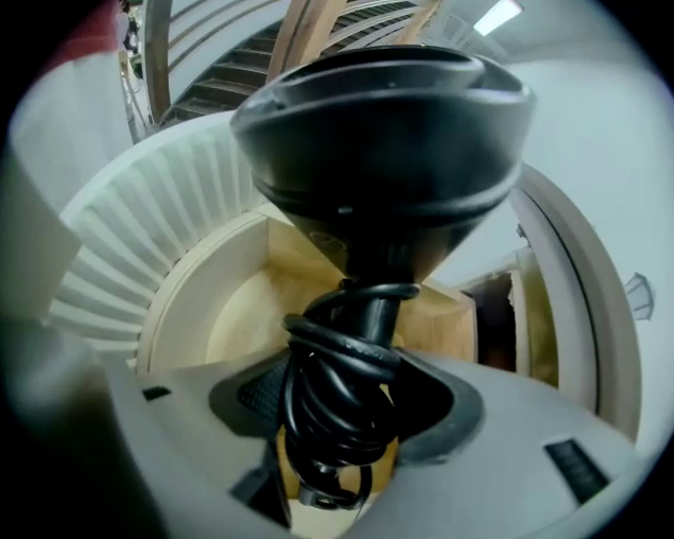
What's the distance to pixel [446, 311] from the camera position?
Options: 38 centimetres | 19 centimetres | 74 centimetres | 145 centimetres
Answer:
19 centimetres
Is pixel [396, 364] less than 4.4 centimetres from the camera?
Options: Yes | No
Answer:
No
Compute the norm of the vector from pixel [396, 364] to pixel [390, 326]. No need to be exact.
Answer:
2 centimetres
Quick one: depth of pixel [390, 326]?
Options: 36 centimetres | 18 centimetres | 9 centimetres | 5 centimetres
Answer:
9 centimetres
